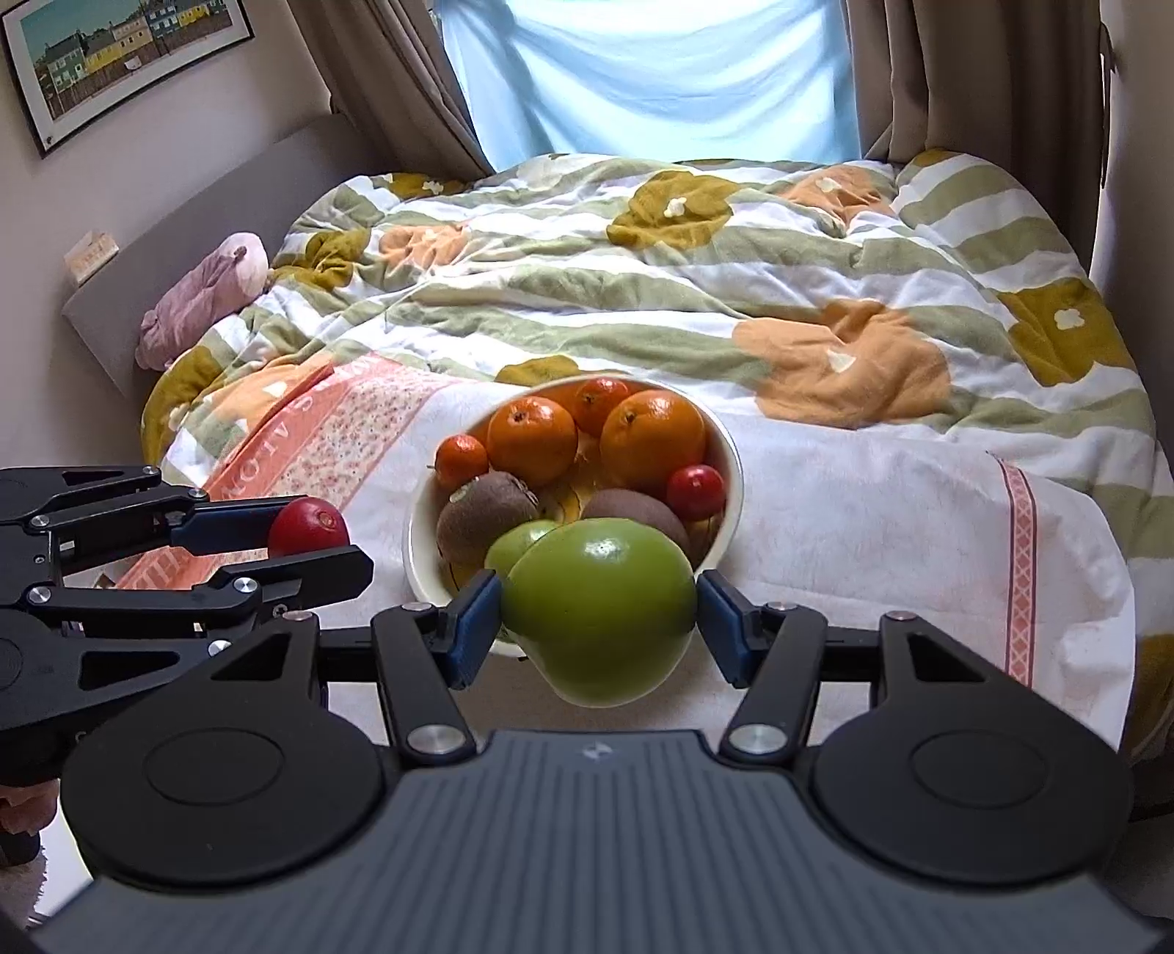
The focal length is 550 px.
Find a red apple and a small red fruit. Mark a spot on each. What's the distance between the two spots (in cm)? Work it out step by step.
Red apple: at (309, 525), depth ≈ 15.7 cm
Small red fruit: at (695, 490), depth ≈ 27.5 cm
Difference across the image ≈ 14.3 cm
Depth difference = 27.5 - 15.7 = 11.8 cm
Distance = sqrt(difference across the image^2 + depth difference^2) = sqrt(14.3^2 + 11.8^2) = 18.5 cm
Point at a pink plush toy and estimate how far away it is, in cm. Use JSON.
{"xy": [206, 294], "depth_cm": 99.4}
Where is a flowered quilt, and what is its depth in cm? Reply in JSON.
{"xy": [734, 257], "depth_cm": 77.8}
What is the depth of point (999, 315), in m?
0.589
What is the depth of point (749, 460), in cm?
33.6
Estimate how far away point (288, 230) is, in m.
1.288
